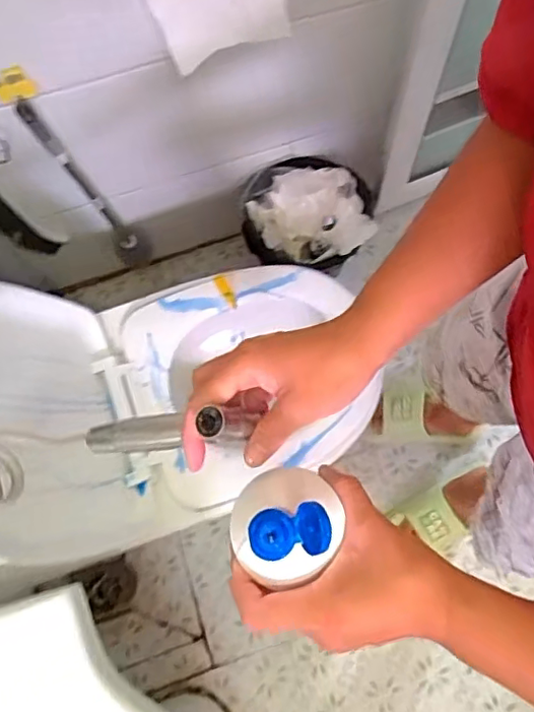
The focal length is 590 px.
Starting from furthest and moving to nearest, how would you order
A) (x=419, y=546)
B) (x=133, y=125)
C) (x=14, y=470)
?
(x=133, y=125), (x=14, y=470), (x=419, y=546)

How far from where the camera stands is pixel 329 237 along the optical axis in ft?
3.88

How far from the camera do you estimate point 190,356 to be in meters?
1.13

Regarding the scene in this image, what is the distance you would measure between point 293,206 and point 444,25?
435 millimetres

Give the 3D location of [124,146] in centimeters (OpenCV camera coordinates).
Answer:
(-25.2, -37.2, 103.9)

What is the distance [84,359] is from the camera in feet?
3.03

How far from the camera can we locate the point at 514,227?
33.9cm

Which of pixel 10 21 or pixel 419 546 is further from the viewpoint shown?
pixel 10 21

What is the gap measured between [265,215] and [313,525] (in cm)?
94.5

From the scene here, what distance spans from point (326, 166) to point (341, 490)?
1.01m

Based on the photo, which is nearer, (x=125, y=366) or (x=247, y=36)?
(x=247, y=36)

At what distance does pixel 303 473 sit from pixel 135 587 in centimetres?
104.5

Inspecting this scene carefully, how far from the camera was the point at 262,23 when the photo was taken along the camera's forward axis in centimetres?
83.0

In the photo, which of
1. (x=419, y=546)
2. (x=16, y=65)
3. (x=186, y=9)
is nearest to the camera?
(x=419, y=546)

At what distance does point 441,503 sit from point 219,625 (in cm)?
52.9

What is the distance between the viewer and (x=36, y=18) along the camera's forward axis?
77.9 centimetres

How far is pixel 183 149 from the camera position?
110.7 cm

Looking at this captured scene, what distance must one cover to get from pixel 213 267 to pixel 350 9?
0.71m

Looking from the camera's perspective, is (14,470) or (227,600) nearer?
(14,470)

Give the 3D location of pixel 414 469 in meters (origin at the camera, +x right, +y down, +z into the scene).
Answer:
(0.328, 0.250, 1.305)

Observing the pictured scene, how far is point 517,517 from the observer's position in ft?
1.91

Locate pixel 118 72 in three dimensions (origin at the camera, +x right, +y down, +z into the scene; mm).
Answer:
(-225, -430, 881)

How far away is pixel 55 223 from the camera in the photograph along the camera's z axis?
3.993 feet
